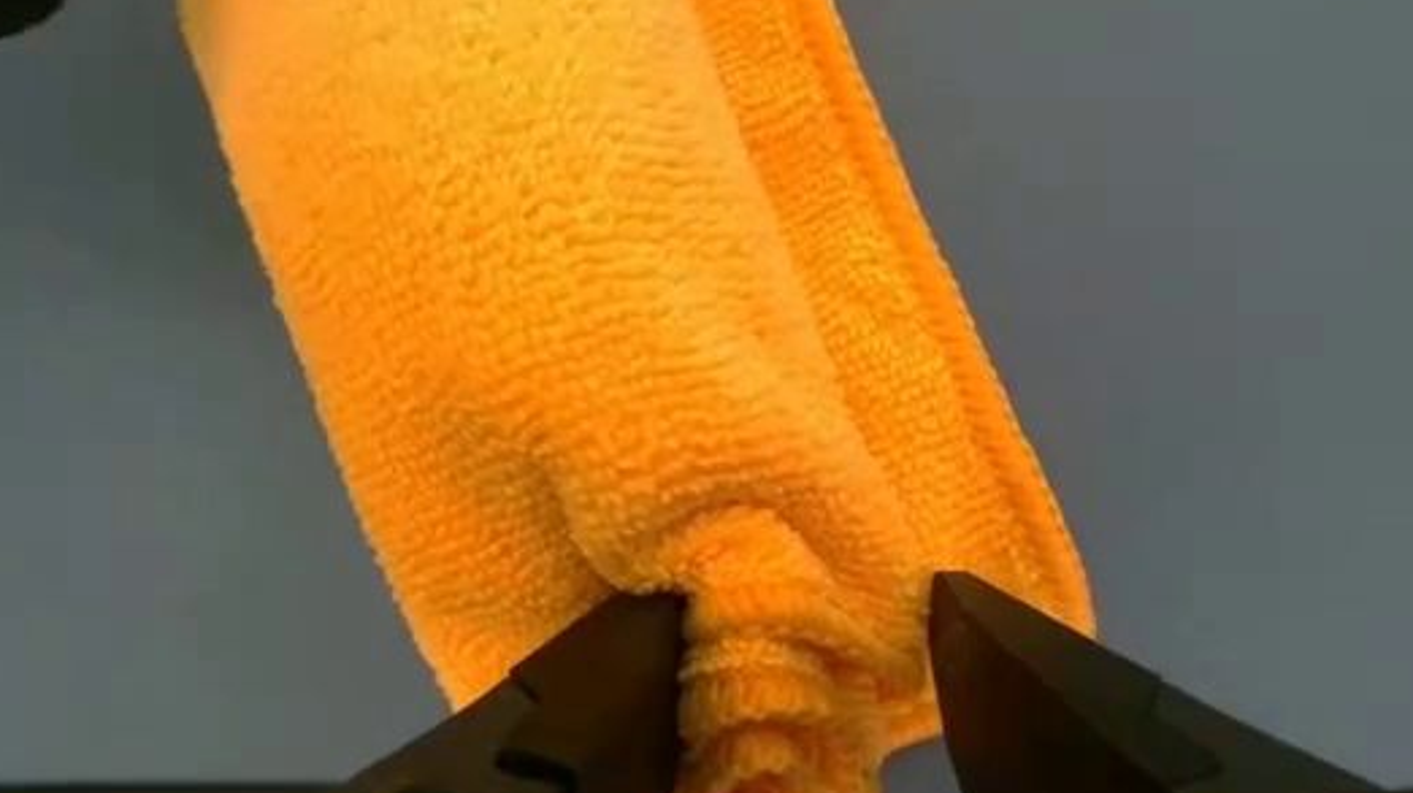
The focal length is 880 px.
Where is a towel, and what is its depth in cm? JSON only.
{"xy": [659, 396], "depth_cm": 9.1}
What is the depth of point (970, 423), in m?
0.118
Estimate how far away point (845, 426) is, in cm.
10.3
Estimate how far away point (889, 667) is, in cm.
10.2
